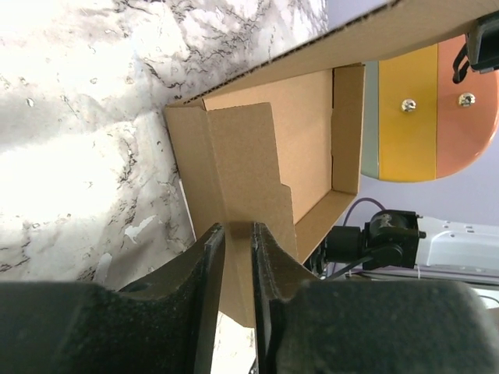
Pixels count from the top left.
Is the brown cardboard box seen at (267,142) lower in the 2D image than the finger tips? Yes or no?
no
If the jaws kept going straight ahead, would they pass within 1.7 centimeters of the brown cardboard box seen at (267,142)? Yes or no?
no
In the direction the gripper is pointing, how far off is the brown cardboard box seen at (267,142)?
approximately 2.1 centimeters
